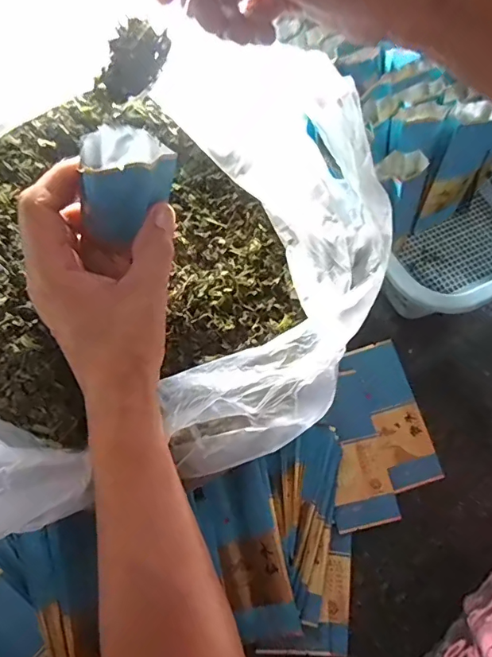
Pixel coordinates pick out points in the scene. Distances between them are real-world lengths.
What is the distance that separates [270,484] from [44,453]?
17.0 cm

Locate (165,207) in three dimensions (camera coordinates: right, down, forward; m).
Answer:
(-0.045, -0.068, 0.260)

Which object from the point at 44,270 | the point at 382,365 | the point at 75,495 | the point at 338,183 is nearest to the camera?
the point at 44,270

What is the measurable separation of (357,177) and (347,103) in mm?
53

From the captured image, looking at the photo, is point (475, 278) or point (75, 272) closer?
point (75, 272)

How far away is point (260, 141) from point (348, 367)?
20.7 centimetres

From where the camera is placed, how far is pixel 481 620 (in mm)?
253

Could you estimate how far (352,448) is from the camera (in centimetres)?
38.5

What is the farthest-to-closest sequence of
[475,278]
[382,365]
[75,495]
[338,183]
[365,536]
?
1. [475,278]
2. [382,365]
3. [365,536]
4. [338,183]
5. [75,495]

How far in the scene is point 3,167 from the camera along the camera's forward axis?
0.311 metres

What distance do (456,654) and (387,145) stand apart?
0.391 m

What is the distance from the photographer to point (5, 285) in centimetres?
28.0

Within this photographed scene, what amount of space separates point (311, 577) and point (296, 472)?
7.8 cm

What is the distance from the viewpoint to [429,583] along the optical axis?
354mm

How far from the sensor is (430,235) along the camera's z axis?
1.651ft

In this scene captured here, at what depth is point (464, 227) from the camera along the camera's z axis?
0.512 meters

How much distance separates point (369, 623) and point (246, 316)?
0.839 ft

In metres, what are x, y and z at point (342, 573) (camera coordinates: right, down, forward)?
(0.076, 0.193, 0.347)

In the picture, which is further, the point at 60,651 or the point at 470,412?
the point at 470,412

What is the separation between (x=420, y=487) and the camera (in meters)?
0.381

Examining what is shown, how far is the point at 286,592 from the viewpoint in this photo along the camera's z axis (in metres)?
0.314

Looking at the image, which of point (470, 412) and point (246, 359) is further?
point (470, 412)

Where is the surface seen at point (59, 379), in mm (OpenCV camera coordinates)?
(-117, 32, 284)
